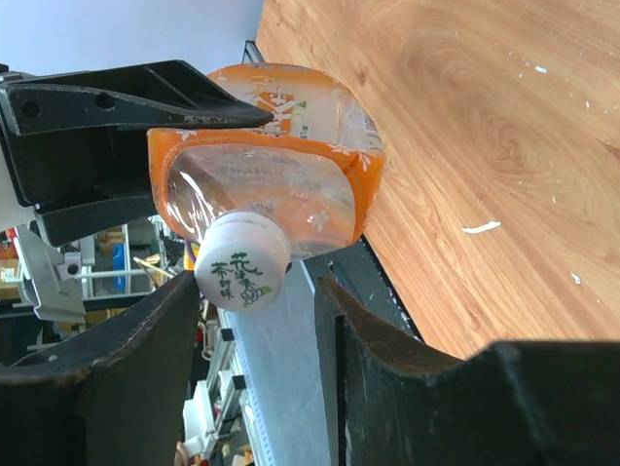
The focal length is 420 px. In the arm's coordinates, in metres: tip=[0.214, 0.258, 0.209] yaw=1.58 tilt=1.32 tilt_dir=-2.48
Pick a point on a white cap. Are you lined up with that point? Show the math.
White cap: at (243, 258)
Spot straight below the gripper: (598, 260)
Gap right in the picture: about 0.015 m (measured parallel to the ground, though from here the point appears left of the landing spot)
Gap up in the picture: about 0.009 m
Picture right, in the arm's axes = (cos(yaw), sin(yaw)) = (cos(1.58), sin(1.58)) = (-0.009, 1.000)
Picture up, in the arm's axes = (-sin(yaw), cos(yaw)) = (-1.000, -0.009)
Move = gap right * picture right + gap up * picture up = 0.015 * (-0.009, 1.000) + 0.009 * (-1.000, -0.009) = (-0.009, 0.015) m
Goal = tip + move = (0.214, 0.258) + (-0.009, 0.015) = (0.205, 0.273) m
Length of the move = sqrt((-0.009)^2 + 0.015^2) = 0.017 m
Lined up (within 0.02 m)? 0.017 < 0.02, so yes
